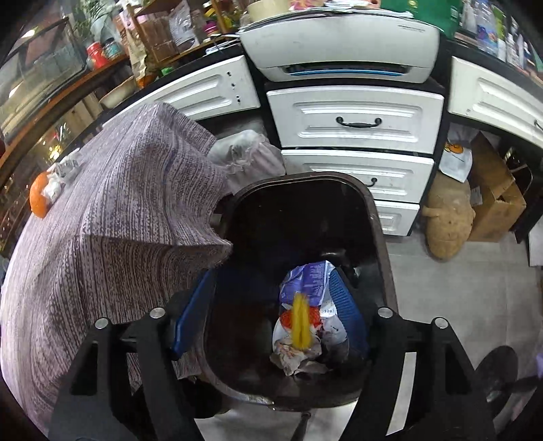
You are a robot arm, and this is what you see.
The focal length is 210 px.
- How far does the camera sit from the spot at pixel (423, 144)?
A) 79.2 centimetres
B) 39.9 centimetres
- B
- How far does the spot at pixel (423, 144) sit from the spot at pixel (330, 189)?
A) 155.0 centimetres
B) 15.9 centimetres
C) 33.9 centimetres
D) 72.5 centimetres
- C
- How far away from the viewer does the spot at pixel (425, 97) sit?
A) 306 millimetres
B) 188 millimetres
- A
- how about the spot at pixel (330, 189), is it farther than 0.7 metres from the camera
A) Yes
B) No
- B
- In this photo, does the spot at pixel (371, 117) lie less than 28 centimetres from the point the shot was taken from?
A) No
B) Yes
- A
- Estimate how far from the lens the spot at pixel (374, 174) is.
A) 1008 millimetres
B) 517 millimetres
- B
